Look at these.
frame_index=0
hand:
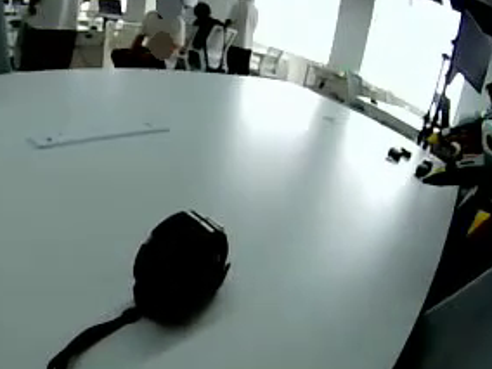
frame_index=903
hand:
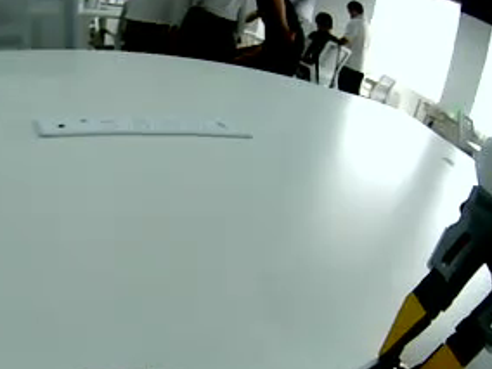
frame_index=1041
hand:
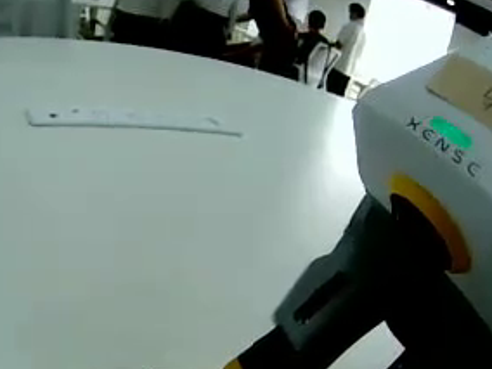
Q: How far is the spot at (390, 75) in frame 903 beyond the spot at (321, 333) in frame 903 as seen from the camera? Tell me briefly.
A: By about 4892 millimetres.
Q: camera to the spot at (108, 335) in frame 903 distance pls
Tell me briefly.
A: Close to 175 millimetres.
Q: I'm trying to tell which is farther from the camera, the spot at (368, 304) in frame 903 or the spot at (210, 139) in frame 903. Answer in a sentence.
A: The spot at (210, 139) in frame 903 is more distant.
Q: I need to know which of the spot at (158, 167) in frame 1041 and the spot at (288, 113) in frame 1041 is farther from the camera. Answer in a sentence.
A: I'd go with the spot at (288, 113) in frame 1041.
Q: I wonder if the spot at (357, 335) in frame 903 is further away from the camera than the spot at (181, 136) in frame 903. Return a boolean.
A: false
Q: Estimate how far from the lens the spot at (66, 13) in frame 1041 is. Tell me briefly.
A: Roughly 887 millimetres.
